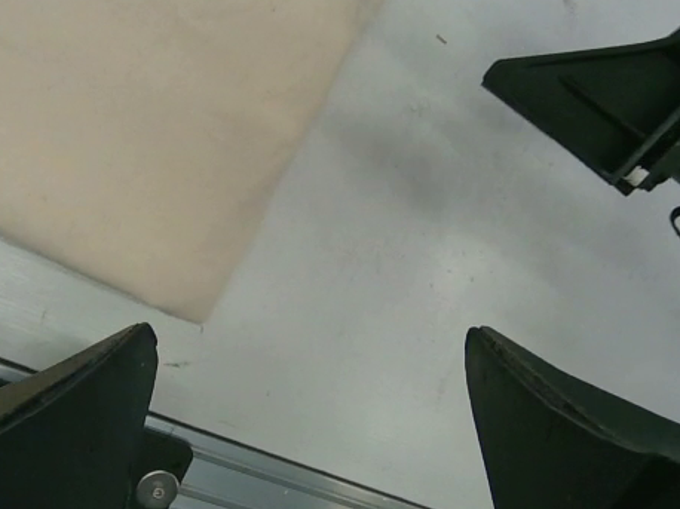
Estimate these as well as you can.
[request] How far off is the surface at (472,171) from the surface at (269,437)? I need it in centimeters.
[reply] 26.2cm
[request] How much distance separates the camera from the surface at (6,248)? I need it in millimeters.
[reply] 359mm
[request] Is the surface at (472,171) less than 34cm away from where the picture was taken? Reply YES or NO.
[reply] NO
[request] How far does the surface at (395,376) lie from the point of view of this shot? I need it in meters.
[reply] 0.472m
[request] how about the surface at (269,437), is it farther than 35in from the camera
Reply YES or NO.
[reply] NO
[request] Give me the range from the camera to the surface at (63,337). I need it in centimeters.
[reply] 37.7cm
